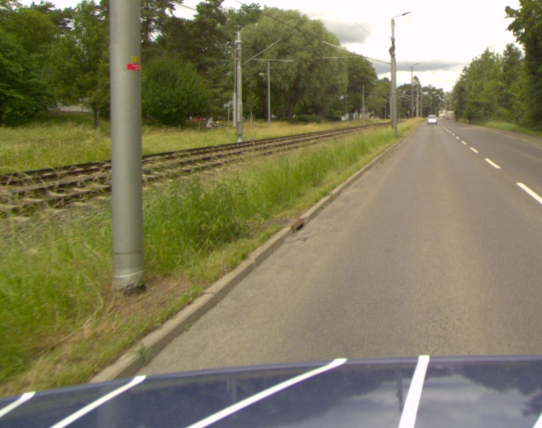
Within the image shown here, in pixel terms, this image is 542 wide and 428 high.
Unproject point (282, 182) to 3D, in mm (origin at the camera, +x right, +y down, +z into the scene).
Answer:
(268, -555, 9222)

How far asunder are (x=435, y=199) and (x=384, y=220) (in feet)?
6.18

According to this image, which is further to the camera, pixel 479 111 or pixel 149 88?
pixel 479 111

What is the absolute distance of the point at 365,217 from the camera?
8101 mm

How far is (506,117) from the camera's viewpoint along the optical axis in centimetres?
4970

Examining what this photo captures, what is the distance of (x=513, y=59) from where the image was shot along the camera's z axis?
4680cm

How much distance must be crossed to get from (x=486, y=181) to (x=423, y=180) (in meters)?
1.65

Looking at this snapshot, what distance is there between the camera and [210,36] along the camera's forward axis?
51.7 metres

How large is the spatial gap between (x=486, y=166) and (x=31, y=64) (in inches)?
1663

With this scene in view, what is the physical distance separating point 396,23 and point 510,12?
8996 mm

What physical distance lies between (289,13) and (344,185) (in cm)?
6170

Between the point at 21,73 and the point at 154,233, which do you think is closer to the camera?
the point at 154,233

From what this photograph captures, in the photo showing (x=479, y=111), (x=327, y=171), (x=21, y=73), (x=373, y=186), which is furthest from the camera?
(x=479, y=111)

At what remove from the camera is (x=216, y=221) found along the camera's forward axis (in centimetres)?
639

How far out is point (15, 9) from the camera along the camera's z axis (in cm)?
4759

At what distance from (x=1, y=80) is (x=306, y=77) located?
3423 centimetres

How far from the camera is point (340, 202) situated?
967cm

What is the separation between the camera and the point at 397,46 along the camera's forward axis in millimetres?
31607

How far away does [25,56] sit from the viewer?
44.7 m

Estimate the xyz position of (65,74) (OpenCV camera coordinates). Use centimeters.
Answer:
(-1217, -895, 3414)

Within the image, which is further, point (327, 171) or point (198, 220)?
point (327, 171)

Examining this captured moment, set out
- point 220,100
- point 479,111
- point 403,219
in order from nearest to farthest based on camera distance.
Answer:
1. point 403,219
2. point 220,100
3. point 479,111

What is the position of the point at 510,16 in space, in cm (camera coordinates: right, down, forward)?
(1744, -1434, 3043)
